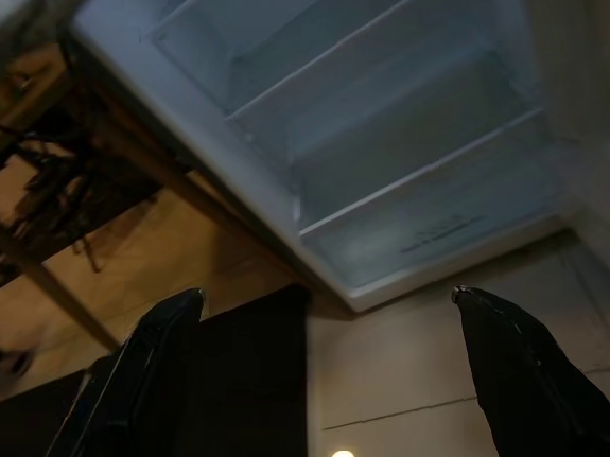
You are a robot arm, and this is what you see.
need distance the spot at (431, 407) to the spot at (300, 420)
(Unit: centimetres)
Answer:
approx. 26 centimetres
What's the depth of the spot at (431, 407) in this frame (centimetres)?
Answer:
approx. 74 centimetres
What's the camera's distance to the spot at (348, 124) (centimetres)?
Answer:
approx. 90 centimetres
